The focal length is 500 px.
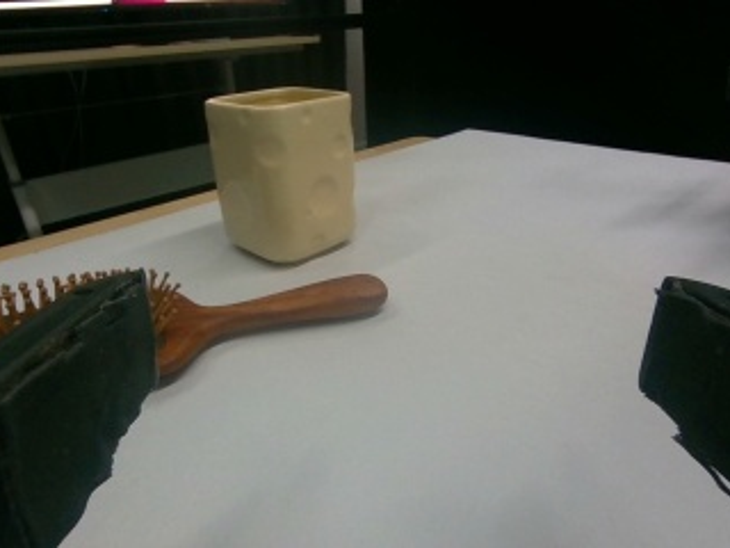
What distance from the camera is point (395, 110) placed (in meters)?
1.25

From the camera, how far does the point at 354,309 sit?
0.28 metres

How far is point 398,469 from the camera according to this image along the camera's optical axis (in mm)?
193

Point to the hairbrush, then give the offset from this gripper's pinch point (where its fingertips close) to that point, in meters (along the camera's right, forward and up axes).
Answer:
[211, 318], offset (-0.089, 0.150, -0.016)

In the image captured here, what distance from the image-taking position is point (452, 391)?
23.3 centimetres

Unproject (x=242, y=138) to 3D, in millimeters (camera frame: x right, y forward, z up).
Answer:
(-79, 318, 88)

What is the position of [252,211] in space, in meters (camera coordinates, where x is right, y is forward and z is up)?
(-0.078, 0.342, 0.044)

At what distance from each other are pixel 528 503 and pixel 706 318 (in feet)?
0.41

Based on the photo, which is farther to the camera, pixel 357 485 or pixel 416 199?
pixel 416 199

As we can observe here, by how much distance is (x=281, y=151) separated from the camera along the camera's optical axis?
12.37 inches

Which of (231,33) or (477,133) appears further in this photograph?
(231,33)

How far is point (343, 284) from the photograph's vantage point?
0.950 feet

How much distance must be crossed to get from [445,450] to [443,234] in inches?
9.07

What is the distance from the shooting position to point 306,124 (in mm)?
319

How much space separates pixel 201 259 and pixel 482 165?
35.2 cm

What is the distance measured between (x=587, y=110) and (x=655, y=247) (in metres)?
0.56

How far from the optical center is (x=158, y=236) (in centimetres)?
42.1

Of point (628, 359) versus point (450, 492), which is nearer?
point (450, 492)
